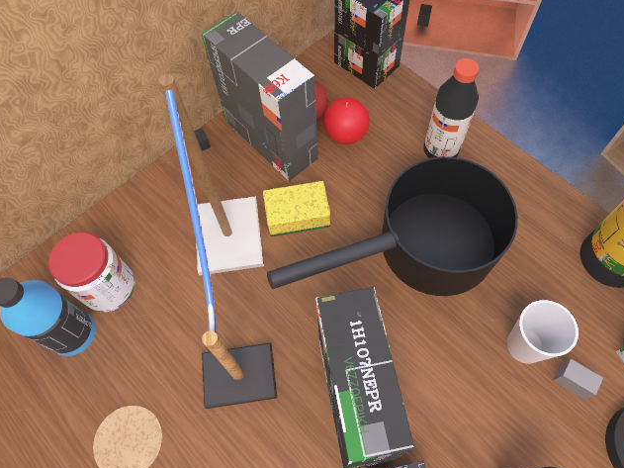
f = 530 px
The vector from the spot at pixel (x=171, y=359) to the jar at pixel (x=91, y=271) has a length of 16 cm.
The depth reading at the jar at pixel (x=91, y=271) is 65 cm.
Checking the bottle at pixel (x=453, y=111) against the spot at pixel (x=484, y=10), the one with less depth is the bottle at pixel (x=453, y=111).
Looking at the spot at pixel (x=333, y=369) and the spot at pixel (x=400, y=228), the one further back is the spot at pixel (x=400, y=228).
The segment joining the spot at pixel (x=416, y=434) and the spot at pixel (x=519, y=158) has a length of 45 cm.
